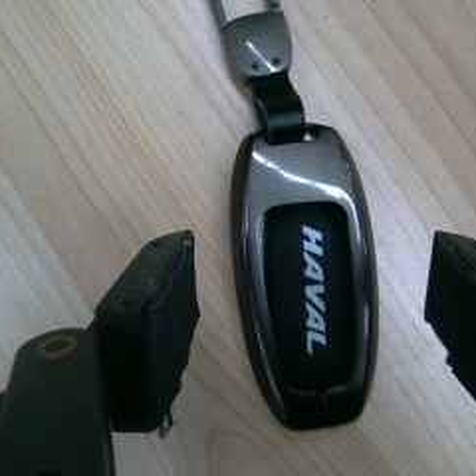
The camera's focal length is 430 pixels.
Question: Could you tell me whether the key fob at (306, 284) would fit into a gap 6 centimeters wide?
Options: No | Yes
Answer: Yes

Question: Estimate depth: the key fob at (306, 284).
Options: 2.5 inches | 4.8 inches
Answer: 4.8 inches

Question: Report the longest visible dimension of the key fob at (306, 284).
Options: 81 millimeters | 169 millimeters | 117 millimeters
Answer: 81 millimeters

